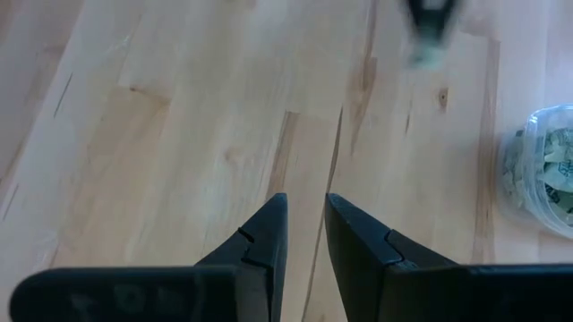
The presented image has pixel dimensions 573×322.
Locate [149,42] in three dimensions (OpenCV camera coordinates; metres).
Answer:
(-0.107, -0.094, 0.230)

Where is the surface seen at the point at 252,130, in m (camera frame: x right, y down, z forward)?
(-0.025, -0.023, 0.225)

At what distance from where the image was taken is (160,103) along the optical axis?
222mm

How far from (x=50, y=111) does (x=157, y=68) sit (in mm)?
83

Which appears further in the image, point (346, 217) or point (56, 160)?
point (56, 160)

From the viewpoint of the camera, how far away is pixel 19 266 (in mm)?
193

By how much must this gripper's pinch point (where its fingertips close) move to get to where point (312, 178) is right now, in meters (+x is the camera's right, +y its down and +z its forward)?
(0.011, -0.005, 0.113)

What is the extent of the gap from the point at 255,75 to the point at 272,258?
19.2 cm

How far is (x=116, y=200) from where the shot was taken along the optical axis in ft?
0.677

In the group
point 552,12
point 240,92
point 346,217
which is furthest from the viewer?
point 552,12

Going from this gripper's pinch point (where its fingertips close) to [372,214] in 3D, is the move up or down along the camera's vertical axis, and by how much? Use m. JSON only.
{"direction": "down", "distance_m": 0.022}

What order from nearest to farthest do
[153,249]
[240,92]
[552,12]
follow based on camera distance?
[153,249] < [240,92] < [552,12]

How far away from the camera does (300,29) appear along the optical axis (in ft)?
0.802

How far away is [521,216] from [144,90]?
1.030 ft

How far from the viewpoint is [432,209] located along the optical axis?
22.6 centimetres

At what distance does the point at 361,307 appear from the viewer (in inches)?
2.79

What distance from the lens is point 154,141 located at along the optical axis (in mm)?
216

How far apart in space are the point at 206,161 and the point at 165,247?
0.219 ft

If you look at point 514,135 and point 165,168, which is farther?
point 514,135

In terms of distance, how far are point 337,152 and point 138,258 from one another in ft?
0.534

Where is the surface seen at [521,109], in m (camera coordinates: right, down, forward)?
(0.205, -0.044, 0.250)

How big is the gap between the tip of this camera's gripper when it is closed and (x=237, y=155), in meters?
0.122

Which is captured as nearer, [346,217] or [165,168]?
[346,217]

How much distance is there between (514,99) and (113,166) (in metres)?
0.331

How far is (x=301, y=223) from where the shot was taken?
21.5 centimetres

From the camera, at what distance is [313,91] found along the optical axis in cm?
23.5

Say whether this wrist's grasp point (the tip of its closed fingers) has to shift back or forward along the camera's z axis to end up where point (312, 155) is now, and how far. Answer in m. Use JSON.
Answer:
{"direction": "forward", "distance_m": 0.116}
